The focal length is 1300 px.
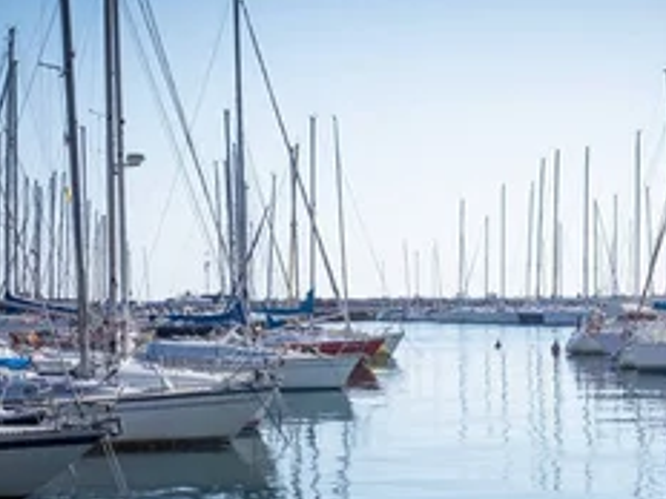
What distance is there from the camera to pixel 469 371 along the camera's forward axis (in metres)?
71.0

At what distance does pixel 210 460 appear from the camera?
33386 millimetres

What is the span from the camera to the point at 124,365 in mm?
36674

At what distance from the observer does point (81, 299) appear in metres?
30.7

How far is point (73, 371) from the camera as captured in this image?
35.8 m

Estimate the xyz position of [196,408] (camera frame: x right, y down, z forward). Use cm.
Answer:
(-351, 418, 3456)

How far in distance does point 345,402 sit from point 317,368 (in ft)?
10.1

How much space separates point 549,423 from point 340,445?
28.6 ft

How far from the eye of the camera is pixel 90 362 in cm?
3326

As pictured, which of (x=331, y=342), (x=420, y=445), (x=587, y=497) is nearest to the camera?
(x=587, y=497)

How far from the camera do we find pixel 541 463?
32.1m

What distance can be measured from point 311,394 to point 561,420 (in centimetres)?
1391

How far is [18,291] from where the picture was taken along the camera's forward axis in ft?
218

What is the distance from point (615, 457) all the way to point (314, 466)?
25.4ft

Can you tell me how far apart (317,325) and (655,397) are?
2486cm

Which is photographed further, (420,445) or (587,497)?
(420,445)

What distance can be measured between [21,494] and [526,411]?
24501mm

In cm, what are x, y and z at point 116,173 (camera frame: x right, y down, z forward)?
(-593, -208, 3725)

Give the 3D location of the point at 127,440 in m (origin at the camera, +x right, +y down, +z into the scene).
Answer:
(-5.27, 4.99, 34.57)

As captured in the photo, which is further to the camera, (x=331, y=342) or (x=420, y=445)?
(x=331, y=342)

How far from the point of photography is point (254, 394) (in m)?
35.1

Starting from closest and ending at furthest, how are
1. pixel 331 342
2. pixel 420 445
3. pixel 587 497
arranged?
pixel 587 497, pixel 420 445, pixel 331 342
